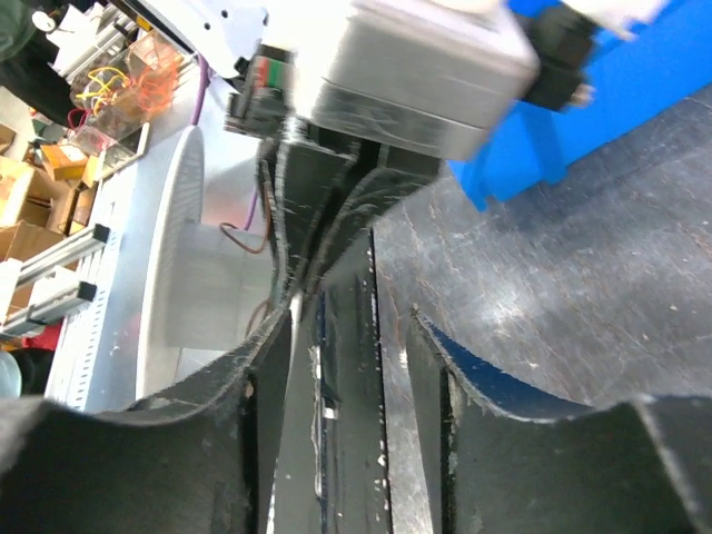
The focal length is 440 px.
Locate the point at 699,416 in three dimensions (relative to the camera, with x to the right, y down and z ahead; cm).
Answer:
(2.6, 1.1, 3.3)

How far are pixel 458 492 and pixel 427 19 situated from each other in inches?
3.33

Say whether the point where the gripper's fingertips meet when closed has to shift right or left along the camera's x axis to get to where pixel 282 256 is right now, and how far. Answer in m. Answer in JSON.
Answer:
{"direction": "left", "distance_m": 0.028}

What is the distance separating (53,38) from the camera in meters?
1.147

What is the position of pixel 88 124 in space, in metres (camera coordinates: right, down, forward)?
(-0.508, -0.274, 0.822)

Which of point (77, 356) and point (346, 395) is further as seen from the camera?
point (77, 356)

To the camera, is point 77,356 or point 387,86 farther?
point 77,356

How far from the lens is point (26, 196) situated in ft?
7.907

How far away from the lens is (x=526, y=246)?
1.148ft

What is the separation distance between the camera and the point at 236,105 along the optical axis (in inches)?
7.67

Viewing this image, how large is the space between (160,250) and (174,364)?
0.272 ft

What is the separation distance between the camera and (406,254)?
1.344 ft

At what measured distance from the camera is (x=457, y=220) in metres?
0.393

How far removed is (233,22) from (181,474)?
406 millimetres

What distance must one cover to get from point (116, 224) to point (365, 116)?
78.7 cm

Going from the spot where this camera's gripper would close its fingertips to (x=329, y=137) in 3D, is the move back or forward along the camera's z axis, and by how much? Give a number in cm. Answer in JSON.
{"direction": "back", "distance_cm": 2.0}

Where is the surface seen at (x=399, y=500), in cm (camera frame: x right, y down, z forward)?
(3.5, 17.9, 33.3)

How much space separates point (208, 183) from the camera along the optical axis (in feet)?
2.086

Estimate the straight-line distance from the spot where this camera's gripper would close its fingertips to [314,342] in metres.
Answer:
0.285

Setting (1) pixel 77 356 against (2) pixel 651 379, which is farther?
(1) pixel 77 356

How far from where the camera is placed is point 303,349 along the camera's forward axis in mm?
431

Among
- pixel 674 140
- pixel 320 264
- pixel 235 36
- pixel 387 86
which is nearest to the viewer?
pixel 387 86

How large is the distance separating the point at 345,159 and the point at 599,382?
0.254 meters

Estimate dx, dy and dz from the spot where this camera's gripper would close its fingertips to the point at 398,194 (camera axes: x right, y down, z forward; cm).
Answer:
(1.8, -4.4, 0.5)

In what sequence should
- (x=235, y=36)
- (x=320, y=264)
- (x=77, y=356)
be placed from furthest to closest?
1. (x=77, y=356)
2. (x=235, y=36)
3. (x=320, y=264)

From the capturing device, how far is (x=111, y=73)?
86.4 centimetres

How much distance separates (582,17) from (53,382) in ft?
2.689
